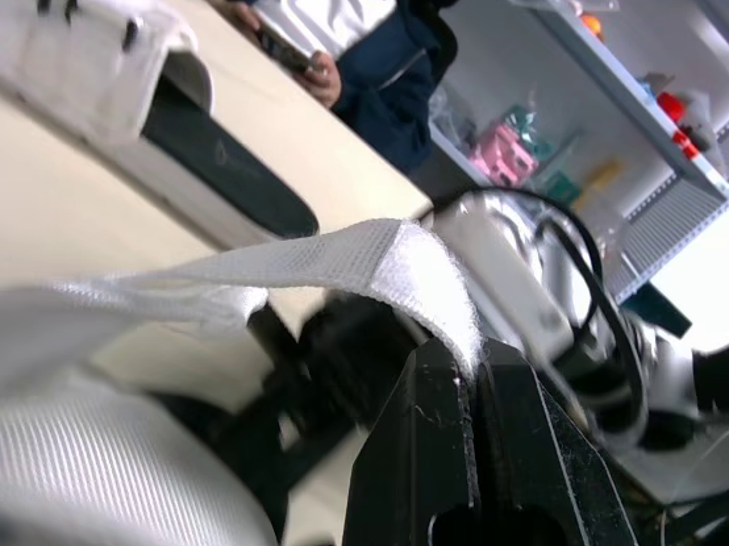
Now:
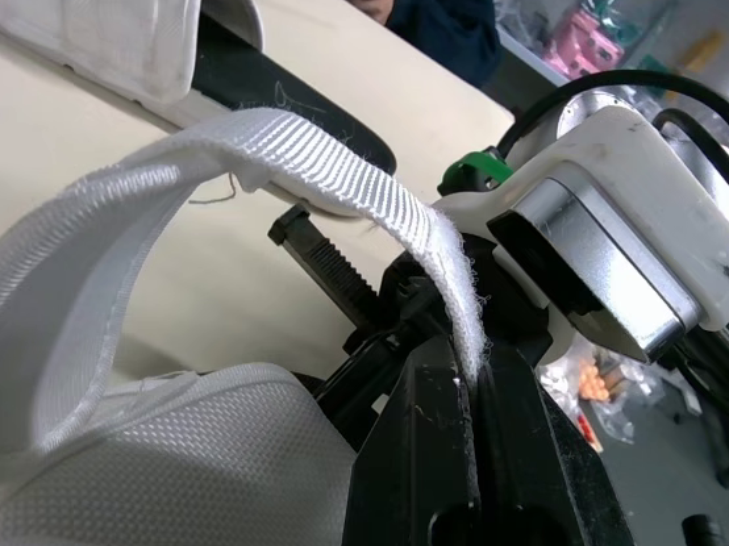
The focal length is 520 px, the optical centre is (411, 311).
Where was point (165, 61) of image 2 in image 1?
[118, 107]
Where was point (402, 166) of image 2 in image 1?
[322, 228]
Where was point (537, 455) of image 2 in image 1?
on the gripper
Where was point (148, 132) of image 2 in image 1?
[88, 166]
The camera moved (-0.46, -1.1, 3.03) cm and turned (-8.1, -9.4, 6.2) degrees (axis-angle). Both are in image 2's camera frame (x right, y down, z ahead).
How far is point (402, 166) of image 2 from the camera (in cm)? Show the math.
Same point in image 1: (322, 228)
Lens distortion: small
Corrected for the turn = (322, 228) rotated by (8.1, 9.4, -6.2) degrees = (394, 158)
Shift in x = 394 − 402 = -8 px, too small to triangulate
Depth by eye ≈ 38.5 cm
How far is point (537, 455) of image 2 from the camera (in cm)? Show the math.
Same point in image 1: it moves with the camera, so can't triangulate
Depth by eye ≈ 6.2 cm
